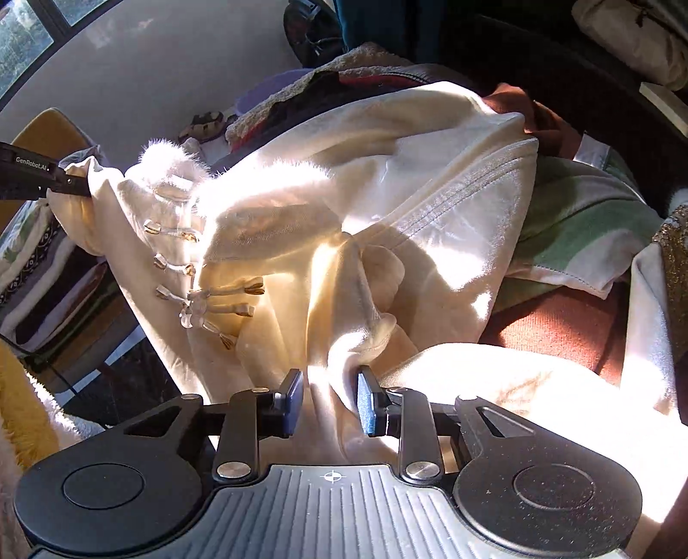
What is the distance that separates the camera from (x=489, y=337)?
0.588 feet

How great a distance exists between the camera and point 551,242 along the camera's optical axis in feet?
0.50

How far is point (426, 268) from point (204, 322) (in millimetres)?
124

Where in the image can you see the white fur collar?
[181,168]

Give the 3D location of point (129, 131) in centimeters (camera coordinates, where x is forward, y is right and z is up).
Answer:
(146.6, -118.9, 100.9)

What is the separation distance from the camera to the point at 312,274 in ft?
0.47

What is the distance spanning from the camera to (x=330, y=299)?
13.3cm

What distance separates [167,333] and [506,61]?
0.55m

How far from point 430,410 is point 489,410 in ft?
0.06

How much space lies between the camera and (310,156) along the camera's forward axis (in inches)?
9.26

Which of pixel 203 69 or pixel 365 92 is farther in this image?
pixel 203 69

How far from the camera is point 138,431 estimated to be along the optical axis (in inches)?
2.65

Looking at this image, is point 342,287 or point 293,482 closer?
point 293,482

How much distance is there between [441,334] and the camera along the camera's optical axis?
0.17 metres

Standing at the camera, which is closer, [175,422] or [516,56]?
[175,422]

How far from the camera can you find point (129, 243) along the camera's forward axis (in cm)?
16.9

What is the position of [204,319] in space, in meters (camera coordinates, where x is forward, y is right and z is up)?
(0.154, -0.062, -0.010)

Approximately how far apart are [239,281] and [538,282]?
16.8 centimetres
